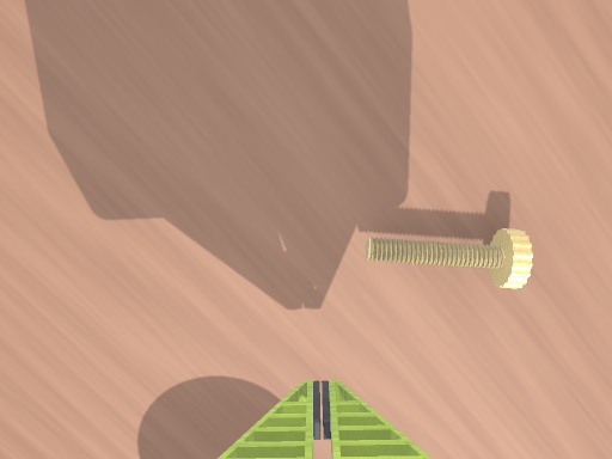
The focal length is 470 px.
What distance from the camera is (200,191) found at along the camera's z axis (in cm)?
15.7

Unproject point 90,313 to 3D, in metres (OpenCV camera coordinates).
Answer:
(-0.077, 0.030, 0.170)

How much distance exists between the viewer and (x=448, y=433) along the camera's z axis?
0.183 m

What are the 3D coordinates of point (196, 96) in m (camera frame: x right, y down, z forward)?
(-0.034, -0.042, 0.149)

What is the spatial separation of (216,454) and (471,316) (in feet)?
0.367

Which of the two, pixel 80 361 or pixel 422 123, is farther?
pixel 80 361

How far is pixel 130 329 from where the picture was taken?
0.562 ft

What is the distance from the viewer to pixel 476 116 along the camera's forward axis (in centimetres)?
15.1

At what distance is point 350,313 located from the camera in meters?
0.170

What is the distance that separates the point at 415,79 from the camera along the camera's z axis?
14.8cm

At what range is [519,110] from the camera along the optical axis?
0.150 meters

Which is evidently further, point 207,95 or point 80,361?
point 80,361

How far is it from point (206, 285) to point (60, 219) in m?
0.054

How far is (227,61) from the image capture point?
0.146m

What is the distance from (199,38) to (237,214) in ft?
0.184

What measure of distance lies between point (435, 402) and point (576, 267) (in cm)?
7.1
